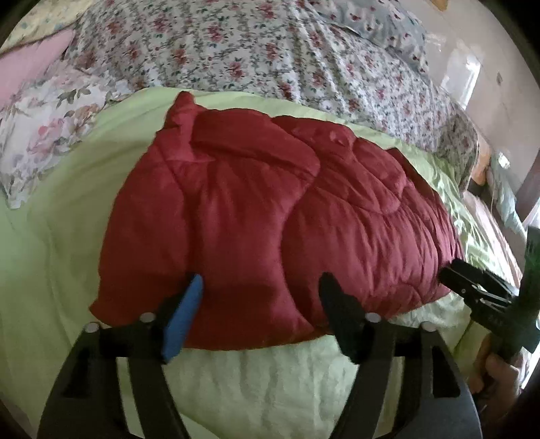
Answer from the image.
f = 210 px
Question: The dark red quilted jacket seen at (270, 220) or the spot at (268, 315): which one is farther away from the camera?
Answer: dark red quilted jacket seen at (270, 220)

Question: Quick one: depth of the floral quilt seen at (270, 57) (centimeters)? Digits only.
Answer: 40.3

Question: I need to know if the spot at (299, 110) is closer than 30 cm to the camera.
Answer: no

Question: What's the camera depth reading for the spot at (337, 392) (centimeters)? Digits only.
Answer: 16.2

